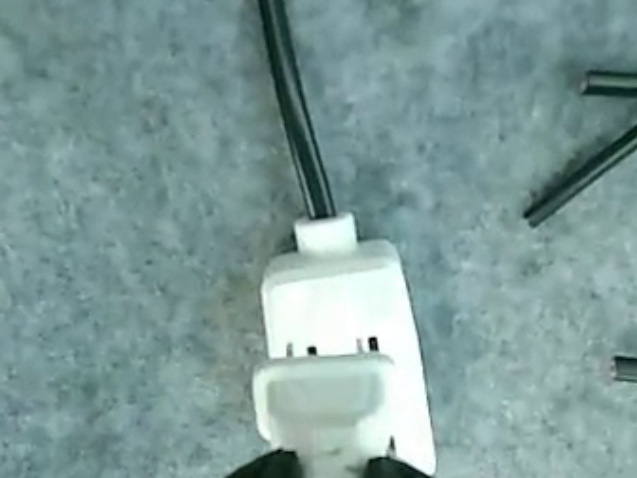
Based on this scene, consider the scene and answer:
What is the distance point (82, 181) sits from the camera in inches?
6.88

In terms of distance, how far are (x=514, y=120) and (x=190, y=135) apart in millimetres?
64

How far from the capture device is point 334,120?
171mm

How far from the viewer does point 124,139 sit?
0.566 feet

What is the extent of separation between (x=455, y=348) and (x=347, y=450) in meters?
0.06

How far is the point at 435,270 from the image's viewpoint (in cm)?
17.9

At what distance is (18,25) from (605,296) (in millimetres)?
128

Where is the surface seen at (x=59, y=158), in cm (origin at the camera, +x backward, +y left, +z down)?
(-17.4, 5.0, -1.5)

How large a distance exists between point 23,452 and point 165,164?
2.85 inches

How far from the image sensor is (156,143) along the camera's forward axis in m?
0.17

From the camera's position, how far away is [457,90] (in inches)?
6.65

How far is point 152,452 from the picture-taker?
0.628ft

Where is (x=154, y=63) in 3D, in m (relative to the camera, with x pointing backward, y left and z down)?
(-0.169, 0.031, -0.033)

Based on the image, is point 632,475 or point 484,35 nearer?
point 484,35

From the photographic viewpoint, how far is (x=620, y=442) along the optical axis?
0.19m
